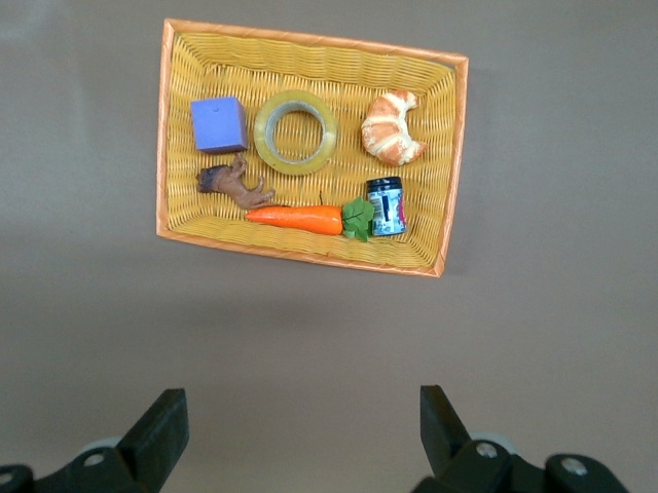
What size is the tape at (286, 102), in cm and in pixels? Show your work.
Physical size ~ 11.0 cm
Opposite edges: (295, 90), (295, 174)
Size in pixels = 174 - 90 = 84 px
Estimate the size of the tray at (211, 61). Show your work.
Physical size ~ 39.5 cm
Opposite edges: (159, 131), (459, 166)
Size in pixels = sqrt((459 - 159)**2 + (166 - 131)**2) = 302 px
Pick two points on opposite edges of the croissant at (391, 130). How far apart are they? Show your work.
Physical size ~ 9.7 cm
Opposite edges: (383, 94), (399, 165)
Size in pixels = sqrt((399 - 383)**2 + (165 - 94)**2) = 73 px
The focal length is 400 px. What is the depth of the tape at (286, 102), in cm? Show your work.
Depth = focal length * physical size / size in pixels = 400 * 11.0 / 84 = 52.4 cm
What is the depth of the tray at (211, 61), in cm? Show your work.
Depth = focal length * physical size / size in pixels = 400 * 39.5 / 302 = 52.3 cm
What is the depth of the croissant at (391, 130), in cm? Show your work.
Depth = focal length * physical size / size in pixels = 400 * 9.7 / 73 = 53.2 cm
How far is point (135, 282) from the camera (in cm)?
61.9
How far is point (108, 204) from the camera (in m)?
0.61
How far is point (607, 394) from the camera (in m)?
0.60
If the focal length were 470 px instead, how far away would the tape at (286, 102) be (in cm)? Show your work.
Depth = focal length * physical size / size in pixels = 470 * 11.0 / 84 = 61.5 cm
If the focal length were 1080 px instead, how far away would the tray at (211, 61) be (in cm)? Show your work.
Depth = focal length * physical size / size in pixels = 1080 * 39.5 / 302 = 141.3 cm
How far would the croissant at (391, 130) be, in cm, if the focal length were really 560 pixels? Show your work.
Depth = focal length * physical size / size in pixels = 560 * 9.7 / 73 = 74.4 cm
